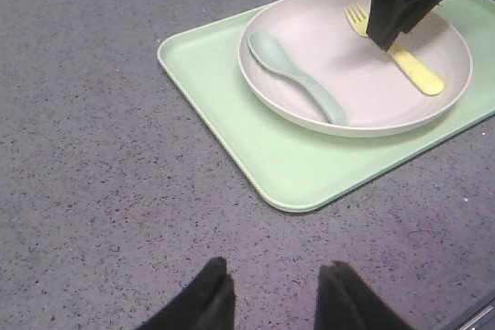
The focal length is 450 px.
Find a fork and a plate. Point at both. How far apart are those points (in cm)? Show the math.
Fork: pixel (419, 74), depth ~ 44.1 cm
Plate: pixel (382, 104), depth ~ 42.6 cm
Gap across the image ~ 5.1 cm
Depth gap = 44.1 - 42.6 = 1.5 cm
Straight-line distance = sqrt(gap across the image**2 + depth gap**2) = sqrt(5.1**2 + 1.5**2) = 5.3 cm
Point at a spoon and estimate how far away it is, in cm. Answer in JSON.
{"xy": [267, 49], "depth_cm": 45.5}
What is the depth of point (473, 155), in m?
0.40
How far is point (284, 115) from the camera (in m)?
0.39
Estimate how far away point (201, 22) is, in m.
0.52
